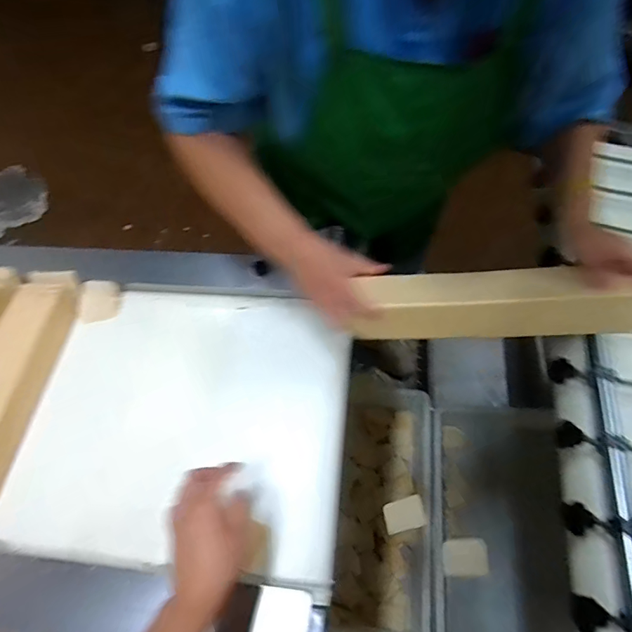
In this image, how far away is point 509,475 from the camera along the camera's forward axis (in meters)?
1.425

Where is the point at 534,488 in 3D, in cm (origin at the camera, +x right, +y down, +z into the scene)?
(69.5, 54.8, 137.6)

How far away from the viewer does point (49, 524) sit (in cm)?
55.1

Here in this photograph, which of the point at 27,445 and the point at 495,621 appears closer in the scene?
the point at 27,445

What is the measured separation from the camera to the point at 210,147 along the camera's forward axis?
55.2 centimetres

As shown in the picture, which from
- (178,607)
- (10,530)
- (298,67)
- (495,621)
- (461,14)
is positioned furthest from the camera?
(495,621)

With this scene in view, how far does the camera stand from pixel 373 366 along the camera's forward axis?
1.577 meters

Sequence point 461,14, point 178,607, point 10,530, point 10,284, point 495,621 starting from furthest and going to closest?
point 495,621 > point 10,284 > point 10,530 > point 461,14 > point 178,607

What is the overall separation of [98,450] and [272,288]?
344 millimetres

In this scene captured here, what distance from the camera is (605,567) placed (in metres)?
0.499

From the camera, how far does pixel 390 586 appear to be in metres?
1.213

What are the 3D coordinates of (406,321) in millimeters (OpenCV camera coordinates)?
(123, 8, 590)

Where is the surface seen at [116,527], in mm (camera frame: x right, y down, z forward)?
(-256, 270, 554)

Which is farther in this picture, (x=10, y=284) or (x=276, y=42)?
(x=10, y=284)

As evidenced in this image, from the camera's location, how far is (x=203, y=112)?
52.7 cm

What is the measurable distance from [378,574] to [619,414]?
3.017 ft

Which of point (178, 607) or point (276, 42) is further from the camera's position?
point (276, 42)

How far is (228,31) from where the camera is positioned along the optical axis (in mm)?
448

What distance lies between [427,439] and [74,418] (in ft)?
3.324

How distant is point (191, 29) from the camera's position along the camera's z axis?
47.1 cm

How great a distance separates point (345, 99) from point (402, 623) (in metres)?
1.282

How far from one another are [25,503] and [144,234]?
1.714 meters

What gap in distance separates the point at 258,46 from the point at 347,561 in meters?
1.233
